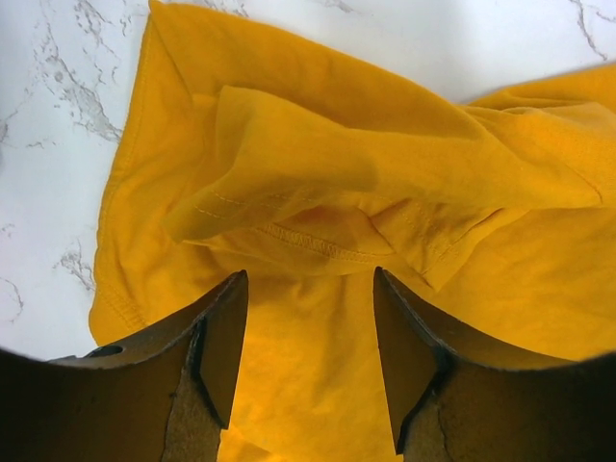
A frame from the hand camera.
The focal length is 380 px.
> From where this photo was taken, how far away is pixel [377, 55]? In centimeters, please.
Around 17.6cm.
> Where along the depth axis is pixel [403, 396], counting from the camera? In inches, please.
I'd estimate 3.9in.
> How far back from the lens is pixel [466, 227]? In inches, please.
Its depth is about 6.6in.
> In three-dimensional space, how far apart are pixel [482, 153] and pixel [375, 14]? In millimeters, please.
~87mm
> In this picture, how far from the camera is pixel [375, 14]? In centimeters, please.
Somewhere near 17.3cm.
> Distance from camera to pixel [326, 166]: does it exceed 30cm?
no
